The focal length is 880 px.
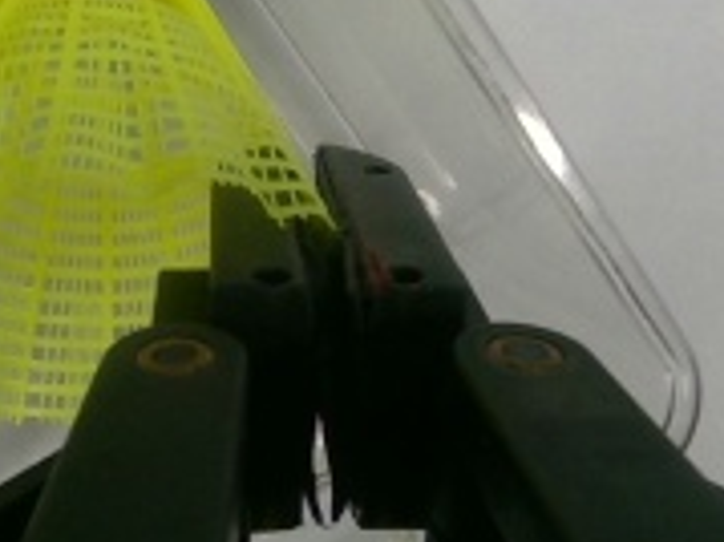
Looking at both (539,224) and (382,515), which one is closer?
(382,515)

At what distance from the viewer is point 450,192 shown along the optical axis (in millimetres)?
164

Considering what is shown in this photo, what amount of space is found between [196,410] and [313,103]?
91mm

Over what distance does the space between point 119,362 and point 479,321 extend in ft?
0.117

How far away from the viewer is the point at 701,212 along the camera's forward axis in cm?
18.0

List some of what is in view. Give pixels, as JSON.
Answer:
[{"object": "yellow shuttlecock", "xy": [22, 200]}]

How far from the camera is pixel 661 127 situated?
17.3 cm

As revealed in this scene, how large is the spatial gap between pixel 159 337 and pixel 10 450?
0.285ft

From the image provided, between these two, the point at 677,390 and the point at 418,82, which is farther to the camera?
the point at 677,390

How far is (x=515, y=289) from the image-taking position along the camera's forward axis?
0.172 m

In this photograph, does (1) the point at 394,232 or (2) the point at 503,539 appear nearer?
(2) the point at 503,539

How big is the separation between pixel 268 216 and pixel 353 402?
27 mm

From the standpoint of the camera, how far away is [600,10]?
0.164 metres

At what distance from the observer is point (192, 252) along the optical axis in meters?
0.116

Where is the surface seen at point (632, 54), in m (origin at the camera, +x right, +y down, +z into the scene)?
(0.049, -0.040, 0.168)

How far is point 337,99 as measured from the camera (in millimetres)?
153

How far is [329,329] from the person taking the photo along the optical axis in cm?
9.2

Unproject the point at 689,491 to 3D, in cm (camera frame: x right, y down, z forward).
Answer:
(2.3, 1.6, 6.5)
